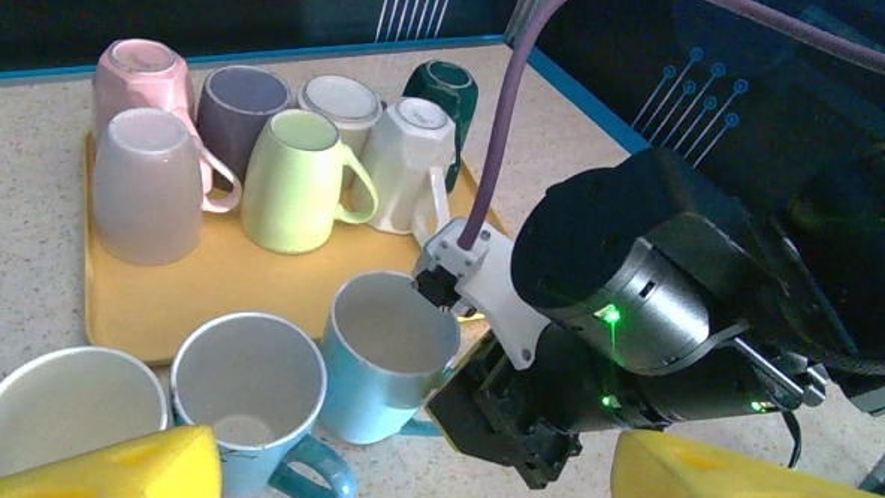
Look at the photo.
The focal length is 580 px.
Input: Which direction, left or right, is a sideways-moving arm going if it passes over the pink mug at pixel <142, 74> before the handle at pixel <311, 452>?
1. right
2. left
Output: 1
Input: If the gripper was sweeping leftward in the camera view to line up with the handle at pixel <311, 452> and stopped now, which describes its error, stopped short or overshot?
1. overshot
2. stopped short
Output: 2
Input: Were the pink mug at pixel <142, 74> exchanged with an item placed at the very middle of the picture, in which direction, right or left, would the item be carried?
1. right
2. left
Output: 2
